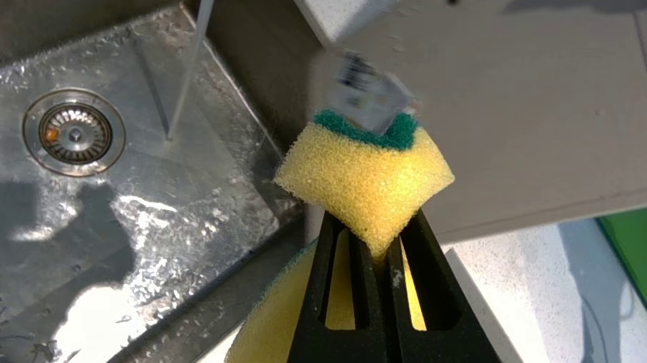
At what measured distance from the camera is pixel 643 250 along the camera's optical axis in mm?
766

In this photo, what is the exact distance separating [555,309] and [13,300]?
69.3 cm

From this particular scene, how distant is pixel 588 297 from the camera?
679 mm

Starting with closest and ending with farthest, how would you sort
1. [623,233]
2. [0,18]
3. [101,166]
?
[0,18], [101,166], [623,233]

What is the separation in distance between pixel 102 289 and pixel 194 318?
0.117 m

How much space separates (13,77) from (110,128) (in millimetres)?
121

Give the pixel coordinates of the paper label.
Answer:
(368,96)

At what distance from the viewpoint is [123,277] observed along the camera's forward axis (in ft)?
1.885

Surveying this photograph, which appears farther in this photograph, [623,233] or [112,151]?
[623,233]

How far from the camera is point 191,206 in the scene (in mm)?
638

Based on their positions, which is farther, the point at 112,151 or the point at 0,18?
the point at 112,151

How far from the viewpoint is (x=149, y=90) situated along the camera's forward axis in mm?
642

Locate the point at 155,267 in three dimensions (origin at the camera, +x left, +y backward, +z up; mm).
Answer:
(217, -595, -112)

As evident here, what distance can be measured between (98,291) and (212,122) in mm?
278

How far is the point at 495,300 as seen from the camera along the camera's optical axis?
0.586 m

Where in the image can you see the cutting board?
(539, 108)

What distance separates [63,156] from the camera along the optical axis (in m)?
0.578

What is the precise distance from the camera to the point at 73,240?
1.833ft

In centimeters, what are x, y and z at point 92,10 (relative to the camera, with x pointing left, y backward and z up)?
(27.8, -57.0, 20.6)
